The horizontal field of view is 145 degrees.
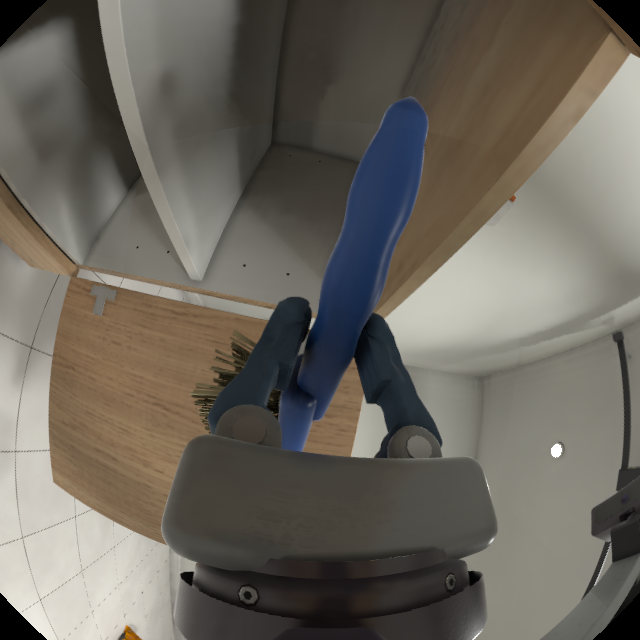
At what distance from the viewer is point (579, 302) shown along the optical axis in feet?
2.469

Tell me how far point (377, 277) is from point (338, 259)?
0.014 meters

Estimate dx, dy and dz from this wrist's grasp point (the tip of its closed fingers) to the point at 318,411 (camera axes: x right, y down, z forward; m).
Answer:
(-0.006, 0.044, -0.001)

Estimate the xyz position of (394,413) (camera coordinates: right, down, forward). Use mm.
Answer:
(27, 33, 83)

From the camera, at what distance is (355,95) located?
335 millimetres

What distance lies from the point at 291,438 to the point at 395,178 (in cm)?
13.0

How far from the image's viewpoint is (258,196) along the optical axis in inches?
15.55

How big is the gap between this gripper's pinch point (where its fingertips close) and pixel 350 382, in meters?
0.218

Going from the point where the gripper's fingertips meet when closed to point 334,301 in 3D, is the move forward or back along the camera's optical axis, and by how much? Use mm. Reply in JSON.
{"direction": "back", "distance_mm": 39}

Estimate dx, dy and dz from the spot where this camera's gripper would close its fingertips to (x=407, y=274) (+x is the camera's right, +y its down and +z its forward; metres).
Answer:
(0.078, -0.046, 0.106)

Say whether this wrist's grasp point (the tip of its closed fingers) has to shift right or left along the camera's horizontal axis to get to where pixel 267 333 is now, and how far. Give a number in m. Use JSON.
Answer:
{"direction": "left", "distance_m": 0.026}

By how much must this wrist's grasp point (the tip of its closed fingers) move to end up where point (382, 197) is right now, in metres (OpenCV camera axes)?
(0.012, -0.036, -0.060)

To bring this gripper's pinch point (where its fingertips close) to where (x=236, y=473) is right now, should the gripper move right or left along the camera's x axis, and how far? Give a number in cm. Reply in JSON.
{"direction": "left", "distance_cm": 2.0}

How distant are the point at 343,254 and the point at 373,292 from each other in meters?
0.016

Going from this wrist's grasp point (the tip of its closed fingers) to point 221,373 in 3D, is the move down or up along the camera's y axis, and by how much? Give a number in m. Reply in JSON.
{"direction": "down", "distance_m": 0.028}

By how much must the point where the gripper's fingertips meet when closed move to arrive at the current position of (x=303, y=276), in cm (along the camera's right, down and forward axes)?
(-2.9, -6.4, 23.0)

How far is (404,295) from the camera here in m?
0.256

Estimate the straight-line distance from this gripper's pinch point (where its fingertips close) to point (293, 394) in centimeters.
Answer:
3.8

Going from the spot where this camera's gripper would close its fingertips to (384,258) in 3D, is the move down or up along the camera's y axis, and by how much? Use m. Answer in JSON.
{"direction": "up", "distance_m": 0.021}

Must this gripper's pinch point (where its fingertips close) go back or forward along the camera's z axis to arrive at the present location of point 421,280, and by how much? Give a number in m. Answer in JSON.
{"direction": "forward", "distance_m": 0.102}
